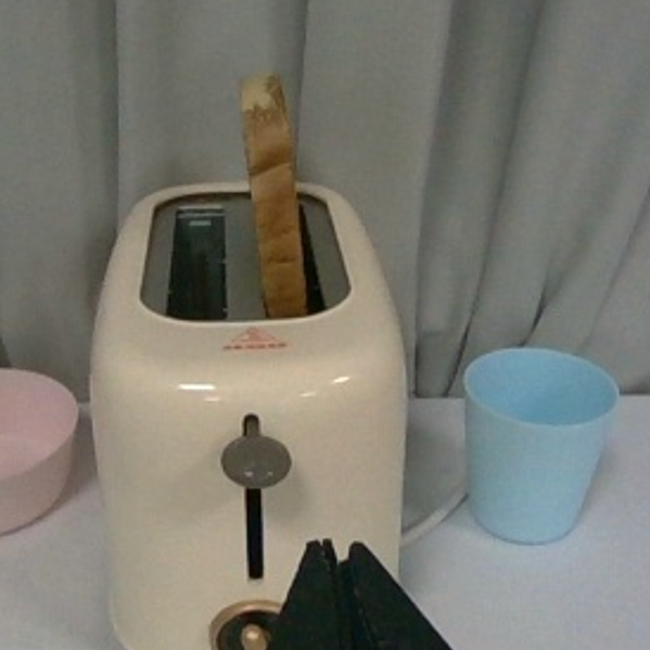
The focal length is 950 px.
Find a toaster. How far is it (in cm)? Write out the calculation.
Location: (250, 430)
Endpoints: (93, 431), (404, 431)
Size in the image = 404 − 93 = 311 px
Real size ≈ 12.2 cm
Depth = focal length × real size ÷ size in the image = 950 × 12.2 ÷ 311 = 37.3 cm
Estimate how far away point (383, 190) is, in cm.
51.8
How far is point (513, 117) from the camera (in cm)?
51.7
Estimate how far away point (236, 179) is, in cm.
51.8
